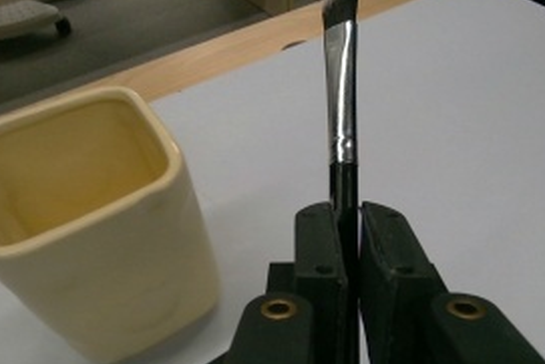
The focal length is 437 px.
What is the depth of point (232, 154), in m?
0.335
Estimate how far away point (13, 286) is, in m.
0.159
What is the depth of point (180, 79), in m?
0.432
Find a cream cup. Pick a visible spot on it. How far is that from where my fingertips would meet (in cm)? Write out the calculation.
Where the fingertips would meet: at (342, 240), depth: about 11.2 cm
Cream cup: at (81, 232), depth: about 15.5 cm
Ahead = object depth - fingertip depth = 15.5 - 11.2 = 4.3 cm
Right of the fingertips: about -8.9 cm
Down from the fingertips: about 0.0 cm
Total distance = sqrt(ahead^2 + right^2 + down^2) = sqrt(4.3^2 + (-8.9)^2 + 0.0^2) = 9.9 cm
